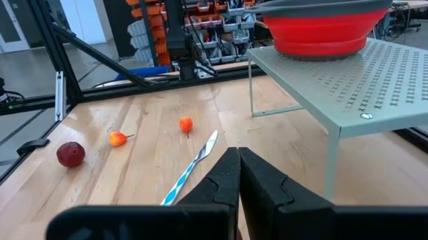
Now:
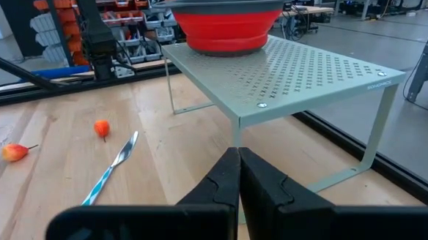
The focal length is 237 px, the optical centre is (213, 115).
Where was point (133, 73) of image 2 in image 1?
[213, 74]
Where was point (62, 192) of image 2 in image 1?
[153, 179]
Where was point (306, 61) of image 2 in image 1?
[419, 67]
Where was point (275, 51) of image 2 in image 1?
[376, 55]
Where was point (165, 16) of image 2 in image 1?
[243, 19]
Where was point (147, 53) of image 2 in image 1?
[223, 54]
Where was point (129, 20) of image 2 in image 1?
[208, 23]
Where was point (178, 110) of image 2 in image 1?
[257, 113]
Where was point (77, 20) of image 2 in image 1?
[163, 25]
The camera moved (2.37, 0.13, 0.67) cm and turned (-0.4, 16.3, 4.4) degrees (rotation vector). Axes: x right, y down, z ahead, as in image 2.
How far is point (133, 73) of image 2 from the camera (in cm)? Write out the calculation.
Same point in image 1: (213, 74)
Lens distortion: small
With the camera's turn undone = (213, 74) rotated by (0.4, -16.3, -4.4) degrees = (140, 73)
Shift in x = 140 - 133 = 7 px, too small to triangulate
Estimated depth ≈ 73.6 cm
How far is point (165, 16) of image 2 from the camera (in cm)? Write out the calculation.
Same point in image 1: (243, 19)
Lens distortion: small
With the camera's turn undone = (243, 19) rotated by (0.4, -16.3, -4.4) degrees = (167, 17)
Shift in x = 167 - 165 = 2 px, too small to triangulate
Estimated depth ≈ 220.7 cm
